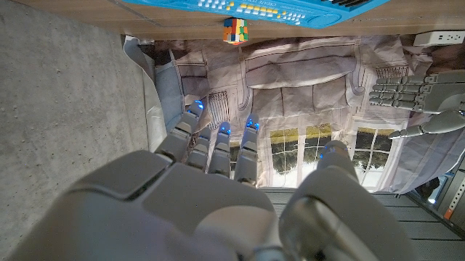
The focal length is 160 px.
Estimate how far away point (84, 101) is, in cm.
54.3
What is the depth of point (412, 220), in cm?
173.8
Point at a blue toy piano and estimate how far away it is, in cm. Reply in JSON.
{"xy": [314, 14], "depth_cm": 31.3}
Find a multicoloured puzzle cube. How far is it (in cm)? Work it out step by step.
Pixel: (235, 32)
Edges: (224, 31), (247, 31)
Size in pixels = 247 - 224 = 23 px
Actual size ~ 7.3 cm
Distance = focal length * actual size / size in pixels = 160 * 7.3 / 23 = 50.8 cm
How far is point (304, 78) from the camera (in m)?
0.861
